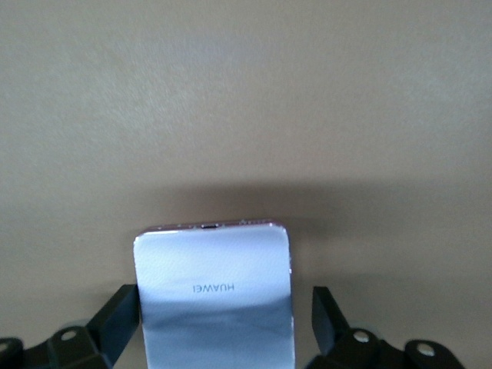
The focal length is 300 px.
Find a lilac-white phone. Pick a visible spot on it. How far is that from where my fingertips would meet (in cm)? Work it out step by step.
Where the fingertips would meet: pixel (228, 294), depth: about 16.4 cm
Lilac-white phone: pixel (214, 280), depth: about 13.5 cm
Forward = object depth - fingertip depth = 13.5 - 16.4 = -2.9 cm
Right of the fingertips: about -0.5 cm
Down from the fingertips: about -1.7 cm
Distance = sqrt(forward^2 + right^2 + down^2) = sqrt((-2.9)^2 + (-0.5)^2 + (-1.7)^2) = 3.4 cm
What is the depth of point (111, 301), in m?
0.13
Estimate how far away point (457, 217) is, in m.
0.16
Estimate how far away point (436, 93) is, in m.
0.15
